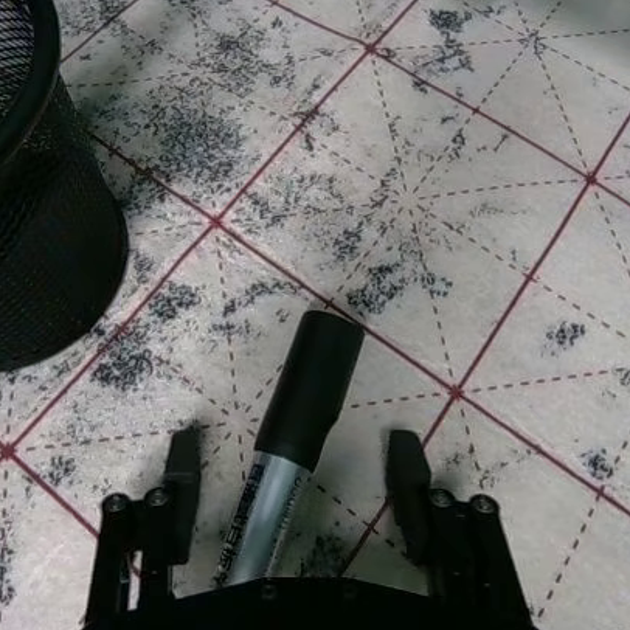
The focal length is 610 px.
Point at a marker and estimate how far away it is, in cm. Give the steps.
Pixel: (306, 404)
Endpoints: (256, 442), (315, 464)
Size in pixels = √((315 − 256)² + (464 − 442)²) = 63 px
True size ≈ 1.8 cm
Depth = focal length × true size ÷ size in pixels = 610 × 1.8 ÷ 63 = 17.4 cm
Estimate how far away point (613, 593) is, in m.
0.17
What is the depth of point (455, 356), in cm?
19.6
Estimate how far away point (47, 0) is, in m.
0.13
